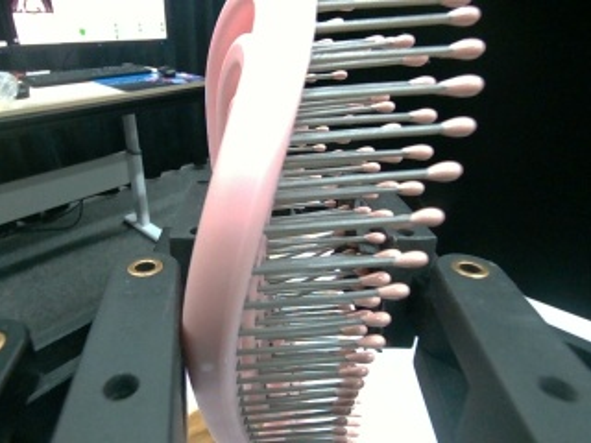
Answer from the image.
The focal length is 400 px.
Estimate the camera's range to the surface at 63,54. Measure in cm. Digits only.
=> 143.5
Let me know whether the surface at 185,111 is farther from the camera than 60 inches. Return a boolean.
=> True
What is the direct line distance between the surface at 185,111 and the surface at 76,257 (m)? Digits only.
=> 1.077
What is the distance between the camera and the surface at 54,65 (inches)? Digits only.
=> 56.1
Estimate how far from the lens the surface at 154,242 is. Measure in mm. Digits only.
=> 1786
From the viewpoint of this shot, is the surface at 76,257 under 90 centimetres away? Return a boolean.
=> False
